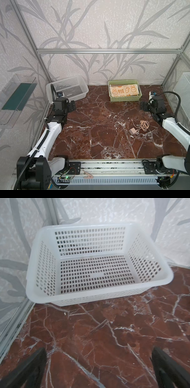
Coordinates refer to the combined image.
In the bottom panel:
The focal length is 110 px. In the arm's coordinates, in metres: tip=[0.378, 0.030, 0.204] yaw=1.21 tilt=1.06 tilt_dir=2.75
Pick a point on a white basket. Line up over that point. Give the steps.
White basket: at (39, 267)
Going straight down, the gripper lands at: (94, 364)
Offset right in the image ≈ -0.148 m
Offset up in the image ≈ 0.203 m
Image right, in the arm's axes = (cos(yaw), sin(yaw)) = (cos(1.21), sin(1.21)) = (0.353, 0.936)
Image up, in the arm's axes = (-sin(yaw), cos(yaw)) = (-0.936, 0.353)
Move = offset right × image right + offset up × image up = -0.148 × (0.353, 0.936) + 0.203 × (-0.936, 0.353) = (-0.242, -0.067) m
New position = tip + move = (0.378, 0.030) + (-0.242, -0.067) = (0.136, -0.037) m
Length of the move = √((-0.242)² + (-0.067)²) = 0.251 m
Lined up before the move (within 0.02 m)? 0.251 ≥ 0.02, so no
